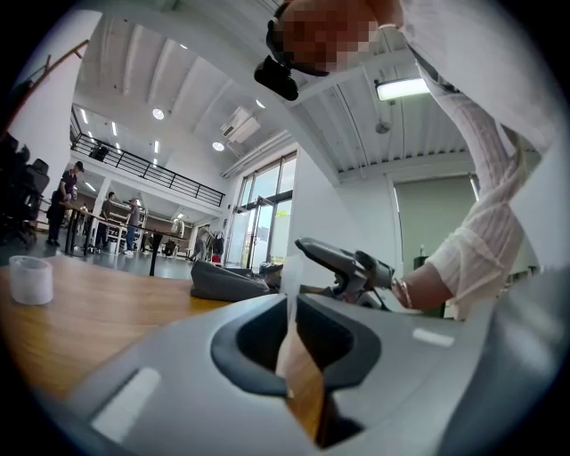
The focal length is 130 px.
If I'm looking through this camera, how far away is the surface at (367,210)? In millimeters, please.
It's 2399 millimeters away.
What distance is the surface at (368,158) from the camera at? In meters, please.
I'd estimate 2.281 meters.
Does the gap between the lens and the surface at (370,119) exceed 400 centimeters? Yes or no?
No.
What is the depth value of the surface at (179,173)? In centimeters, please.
Close to 450.3 centimeters.
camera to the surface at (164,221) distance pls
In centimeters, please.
546.8 centimeters or so.
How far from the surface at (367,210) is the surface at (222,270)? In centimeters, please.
Just about 266.9 centimeters.
